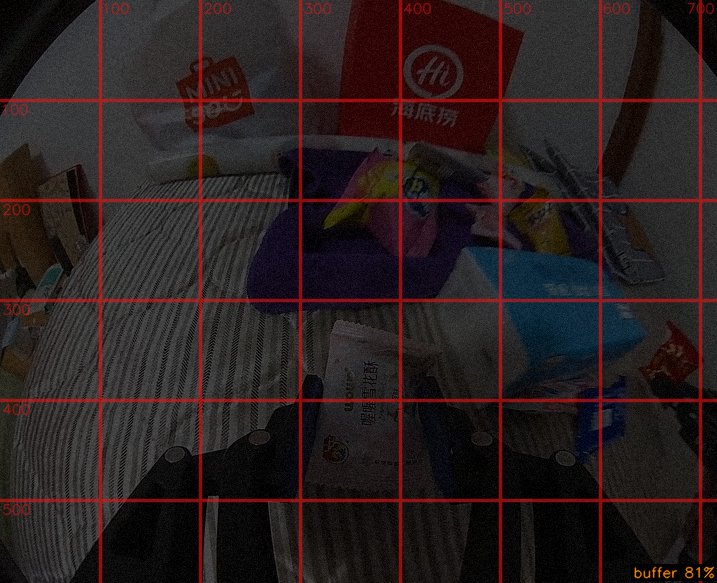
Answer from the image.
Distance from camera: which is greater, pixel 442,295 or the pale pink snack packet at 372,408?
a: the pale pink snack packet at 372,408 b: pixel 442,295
b
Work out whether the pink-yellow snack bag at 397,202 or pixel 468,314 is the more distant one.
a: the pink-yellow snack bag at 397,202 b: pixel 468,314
a
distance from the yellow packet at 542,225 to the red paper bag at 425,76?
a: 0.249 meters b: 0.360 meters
a
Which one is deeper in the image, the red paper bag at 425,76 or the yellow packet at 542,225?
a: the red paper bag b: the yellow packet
a
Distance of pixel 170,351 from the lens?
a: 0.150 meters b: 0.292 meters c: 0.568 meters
a
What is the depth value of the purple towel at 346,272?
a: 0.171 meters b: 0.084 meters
a
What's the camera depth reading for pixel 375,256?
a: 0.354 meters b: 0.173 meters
b
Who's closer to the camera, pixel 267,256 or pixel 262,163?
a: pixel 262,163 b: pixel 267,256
b
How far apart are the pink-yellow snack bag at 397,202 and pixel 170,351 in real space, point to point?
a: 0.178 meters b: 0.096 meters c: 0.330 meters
a
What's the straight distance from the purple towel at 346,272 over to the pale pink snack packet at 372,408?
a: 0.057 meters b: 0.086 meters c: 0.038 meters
b
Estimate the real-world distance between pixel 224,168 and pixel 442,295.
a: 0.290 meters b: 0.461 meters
a
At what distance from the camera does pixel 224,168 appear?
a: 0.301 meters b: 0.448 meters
a
